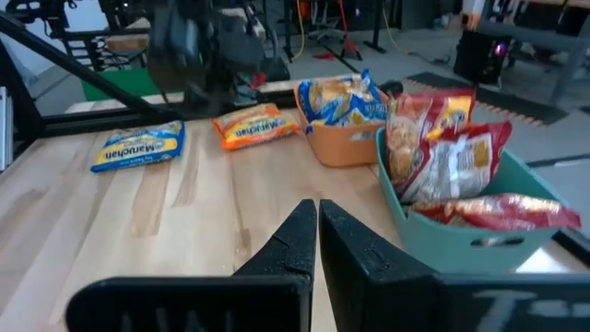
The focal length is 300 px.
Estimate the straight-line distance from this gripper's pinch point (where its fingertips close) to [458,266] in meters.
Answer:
0.248

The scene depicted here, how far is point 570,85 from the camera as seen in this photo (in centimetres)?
278.8

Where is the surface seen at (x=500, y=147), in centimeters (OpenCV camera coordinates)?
(21.1, -1.7, 30.2)

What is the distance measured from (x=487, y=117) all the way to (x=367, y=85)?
8.299 ft

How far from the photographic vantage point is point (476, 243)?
266 mm

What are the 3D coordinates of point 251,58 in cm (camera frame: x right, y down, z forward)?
(-5.7, -14.5, 41.4)

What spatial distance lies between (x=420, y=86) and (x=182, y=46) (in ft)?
10.937

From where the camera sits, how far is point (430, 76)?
11.351ft

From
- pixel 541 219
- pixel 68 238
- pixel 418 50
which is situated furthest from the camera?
pixel 418 50

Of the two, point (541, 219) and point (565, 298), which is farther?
point (541, 219)

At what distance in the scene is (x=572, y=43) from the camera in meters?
2.479

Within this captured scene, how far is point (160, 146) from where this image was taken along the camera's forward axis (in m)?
0.490

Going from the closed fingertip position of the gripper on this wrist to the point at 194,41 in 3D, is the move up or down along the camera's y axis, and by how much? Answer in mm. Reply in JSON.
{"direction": "up", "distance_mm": 156}

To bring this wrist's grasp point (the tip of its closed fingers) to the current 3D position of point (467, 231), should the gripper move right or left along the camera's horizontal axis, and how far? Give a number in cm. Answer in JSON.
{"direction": "right", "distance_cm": 13.8}

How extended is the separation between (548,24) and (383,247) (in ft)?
12.139

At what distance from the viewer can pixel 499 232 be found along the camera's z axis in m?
0.251

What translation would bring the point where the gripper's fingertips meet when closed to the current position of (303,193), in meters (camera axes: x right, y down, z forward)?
(0.005, 0.022, 0.313)

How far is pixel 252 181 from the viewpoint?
45.1 centimetres

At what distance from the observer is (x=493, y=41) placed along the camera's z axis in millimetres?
2989

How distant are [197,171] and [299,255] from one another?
0.435m

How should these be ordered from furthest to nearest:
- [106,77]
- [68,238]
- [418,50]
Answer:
[418,50] > [106,77] > [68,238]

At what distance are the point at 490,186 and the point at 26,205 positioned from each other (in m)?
0.613

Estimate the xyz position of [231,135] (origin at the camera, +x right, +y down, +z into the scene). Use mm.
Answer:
(-105, -50, 518)

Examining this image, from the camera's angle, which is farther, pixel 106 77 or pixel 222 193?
pixel 106 77

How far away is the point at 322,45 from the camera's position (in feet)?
15.695

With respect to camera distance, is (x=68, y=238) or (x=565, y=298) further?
(x=68, y=238)

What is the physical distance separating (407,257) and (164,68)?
329mm
